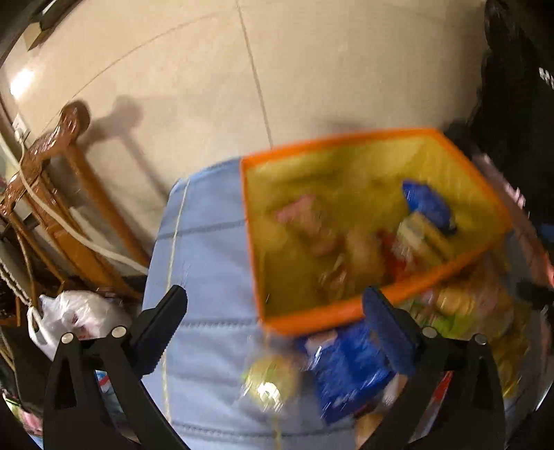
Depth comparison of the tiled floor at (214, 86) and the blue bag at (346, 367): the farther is the tiled floor.
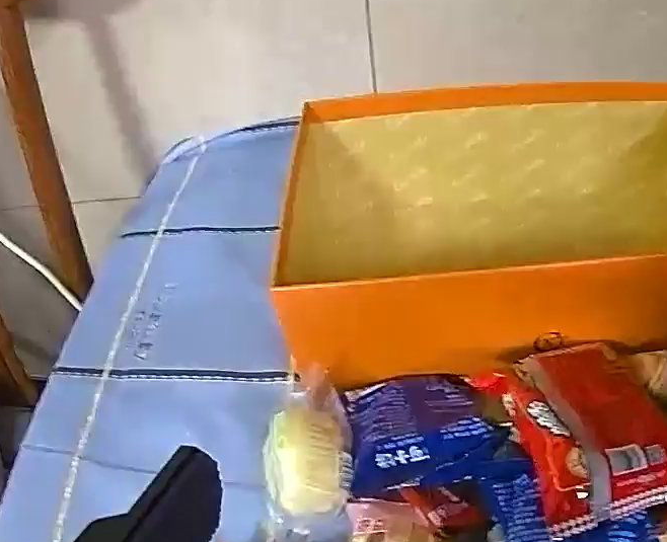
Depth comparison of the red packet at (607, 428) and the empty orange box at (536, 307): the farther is the empty orange box.
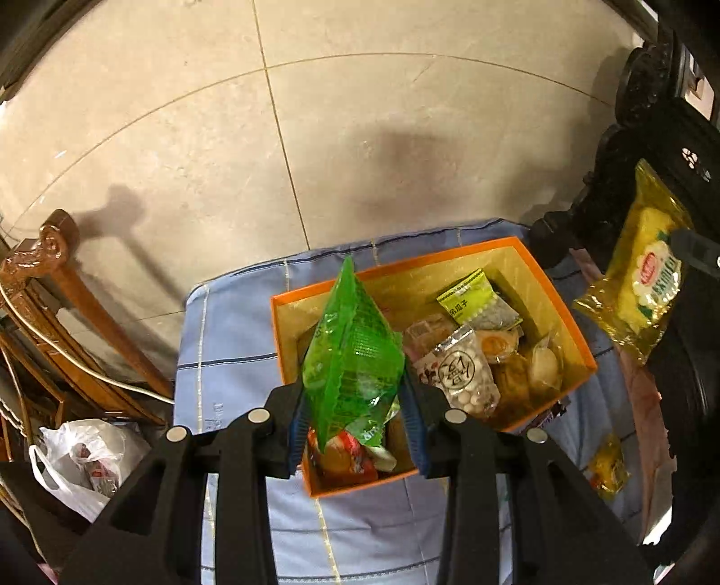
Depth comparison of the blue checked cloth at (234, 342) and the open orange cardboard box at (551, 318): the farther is the blue checked cloth.
